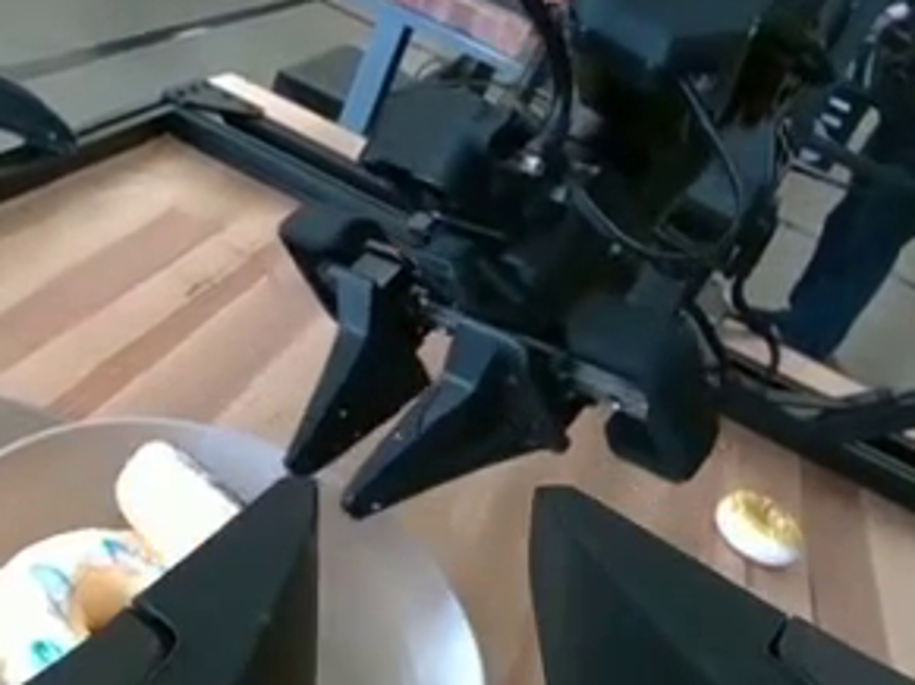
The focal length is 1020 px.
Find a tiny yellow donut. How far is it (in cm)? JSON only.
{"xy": [762, 532], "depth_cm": 58.0}
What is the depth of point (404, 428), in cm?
34.5
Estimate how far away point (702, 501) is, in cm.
60.2
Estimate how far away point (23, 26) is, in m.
3.561
